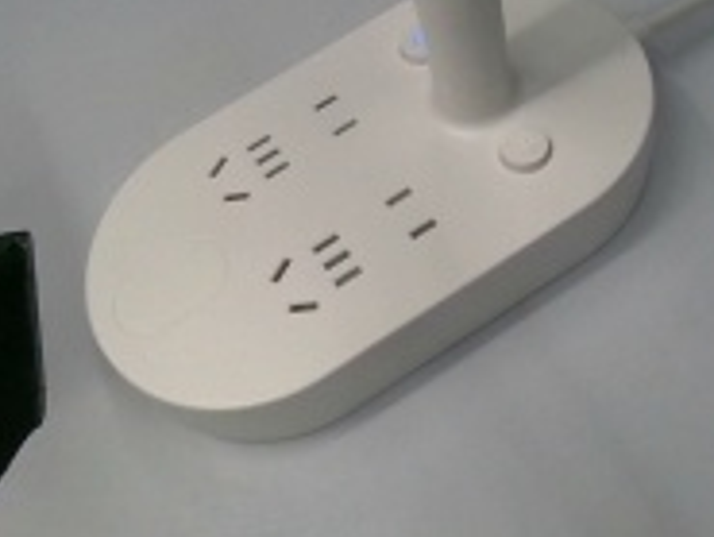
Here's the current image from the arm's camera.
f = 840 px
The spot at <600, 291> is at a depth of 0.244 metres.
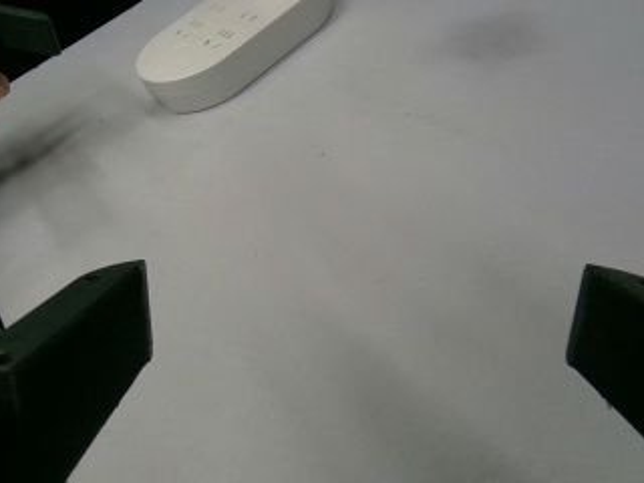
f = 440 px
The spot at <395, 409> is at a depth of 0.172 metres.
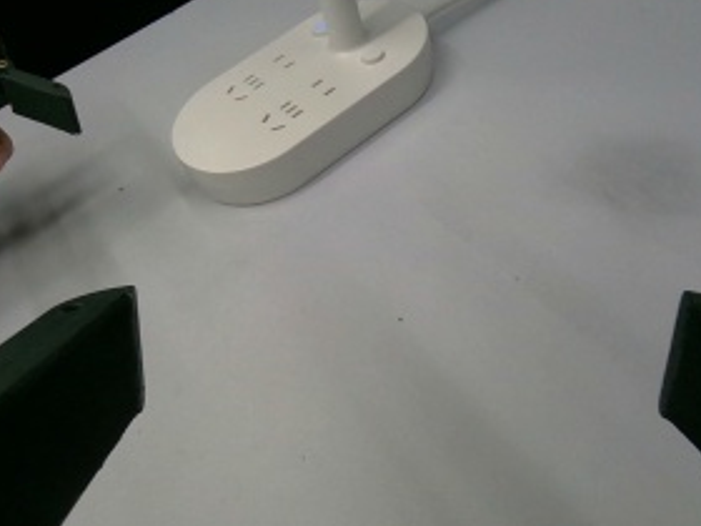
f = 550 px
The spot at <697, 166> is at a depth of 0.270 metres.
